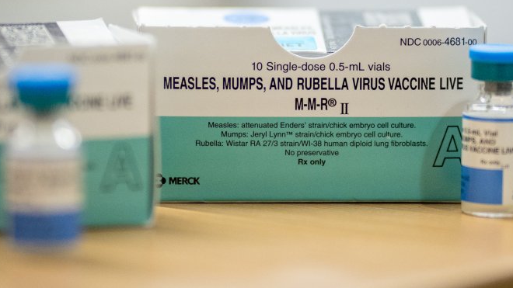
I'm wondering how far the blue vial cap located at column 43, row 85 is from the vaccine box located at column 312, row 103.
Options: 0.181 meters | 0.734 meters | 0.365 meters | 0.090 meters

0.090 meters

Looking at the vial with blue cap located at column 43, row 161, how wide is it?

0.016 meters.

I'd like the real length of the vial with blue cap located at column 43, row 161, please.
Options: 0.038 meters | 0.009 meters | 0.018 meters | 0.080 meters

0.038 meters

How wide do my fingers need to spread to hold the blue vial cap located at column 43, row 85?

0.013 meters.

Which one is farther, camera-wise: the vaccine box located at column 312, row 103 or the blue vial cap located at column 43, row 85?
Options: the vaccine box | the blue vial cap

the vaccine box

